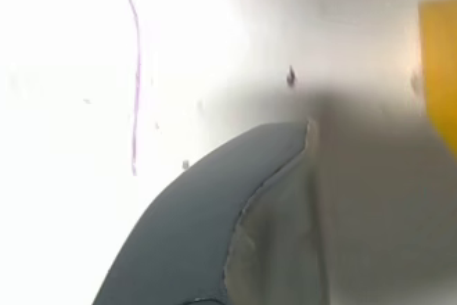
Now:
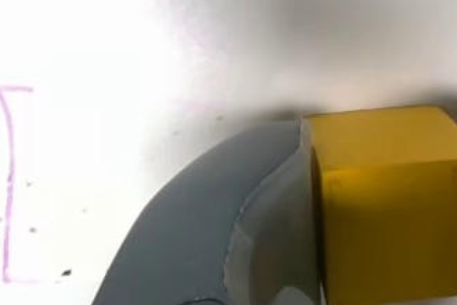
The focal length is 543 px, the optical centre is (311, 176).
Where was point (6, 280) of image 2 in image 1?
[134, 172]
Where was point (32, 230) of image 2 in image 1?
[156, 126]
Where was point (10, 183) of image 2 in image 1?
[137, 80]
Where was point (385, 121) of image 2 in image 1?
out of view
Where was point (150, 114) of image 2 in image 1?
[256, 11]
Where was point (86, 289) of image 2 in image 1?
hidden
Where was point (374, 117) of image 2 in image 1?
out of view
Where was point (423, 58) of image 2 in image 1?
out of view
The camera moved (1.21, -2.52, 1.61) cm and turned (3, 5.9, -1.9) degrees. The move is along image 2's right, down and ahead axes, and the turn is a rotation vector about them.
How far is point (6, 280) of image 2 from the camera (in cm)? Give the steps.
Match in image 1: (134, 172)
Lens distortion: small
With the camera's turn undone = (134, 172) rotated by (-3, -5.9, 1.9) degrees = (69, 194)
Disparity in y = 194 − 280 = -86 px
Pixels from centre = 194 − 176 = 18 px
Depth = (focal length × move down − pixels from centre × move ahead) / disparity = (543 × (-2.52) − 18 × 1.61) / (-86) = (-1368.36 − 28.98) / (-86) = -1397.34 / (-86) = 16.2 cm
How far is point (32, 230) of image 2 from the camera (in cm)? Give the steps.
Match in image 1: (156, 126)
Lens distortion: small
With the camera's turn undone = (156, 126) rotated by (-3, -5.9, 1.9) degrees = (96, 147)
Disparity in y = 147 − 230 = -83 px
Pixels from centre = 147 − 176 = -29 px
Depth = (focal length × move down − pixels from centre × move ahead) / disparity = (543 × (-2.52) − (-29) × 1.61) / (-83) = (-1368.36 − (-46.69)) / (-83) = -1321.67 / (-83) = 15.9 cm
